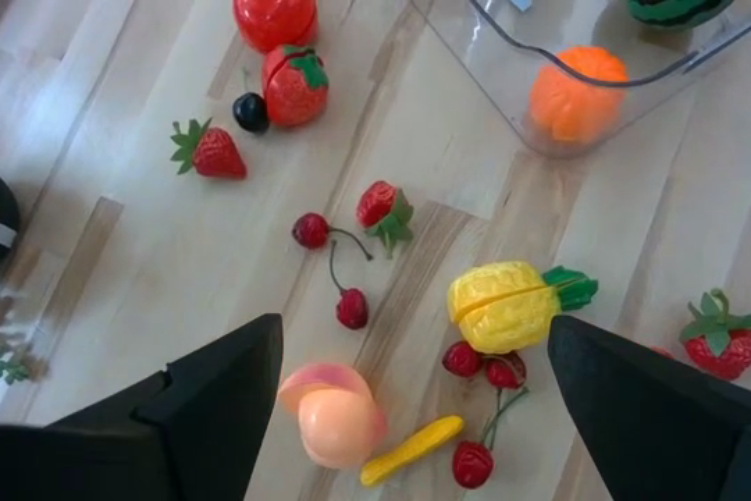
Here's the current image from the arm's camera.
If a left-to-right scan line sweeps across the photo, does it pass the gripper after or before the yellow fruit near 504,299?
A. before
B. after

A. before

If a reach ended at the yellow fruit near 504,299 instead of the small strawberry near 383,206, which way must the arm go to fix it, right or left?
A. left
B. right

A. left

